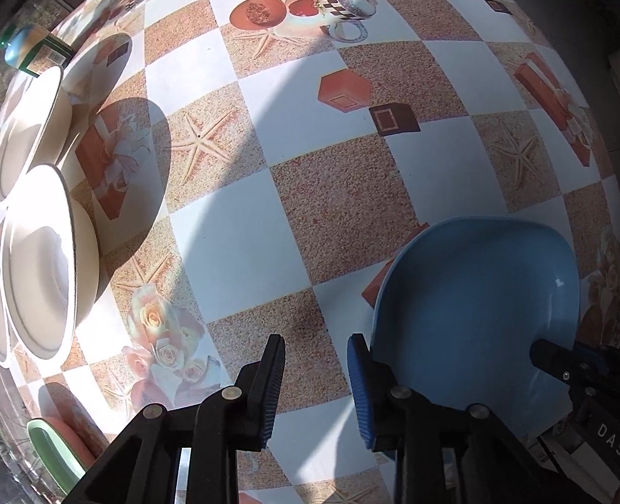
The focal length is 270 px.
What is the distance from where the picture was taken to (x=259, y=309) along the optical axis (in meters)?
0.127

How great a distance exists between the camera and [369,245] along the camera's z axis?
12.5 cm

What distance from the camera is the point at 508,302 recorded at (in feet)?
0.369

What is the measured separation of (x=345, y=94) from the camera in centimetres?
12.3

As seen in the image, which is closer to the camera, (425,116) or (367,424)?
(367,424)

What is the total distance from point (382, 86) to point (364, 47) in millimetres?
32

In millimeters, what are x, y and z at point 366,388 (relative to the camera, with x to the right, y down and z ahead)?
(18, 43, 74)

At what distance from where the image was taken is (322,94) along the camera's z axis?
124mm

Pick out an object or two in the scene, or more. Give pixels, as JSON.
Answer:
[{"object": "green-labelled bottle", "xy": [36, 51]}, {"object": "green dish", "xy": [55, 452]}, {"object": "cream bowls", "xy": [40, 261]}]

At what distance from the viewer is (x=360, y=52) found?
12.2 cm

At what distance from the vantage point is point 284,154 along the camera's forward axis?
125 mm

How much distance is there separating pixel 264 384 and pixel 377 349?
58 millimetres

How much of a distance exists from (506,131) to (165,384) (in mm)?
261

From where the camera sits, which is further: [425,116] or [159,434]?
[425,116]

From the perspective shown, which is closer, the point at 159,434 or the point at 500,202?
the point at 159,434

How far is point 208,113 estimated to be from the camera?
128 millimetres

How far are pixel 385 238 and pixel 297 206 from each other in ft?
0.147

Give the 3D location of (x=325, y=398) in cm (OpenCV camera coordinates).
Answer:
(0.8, 7.6, 12.5)
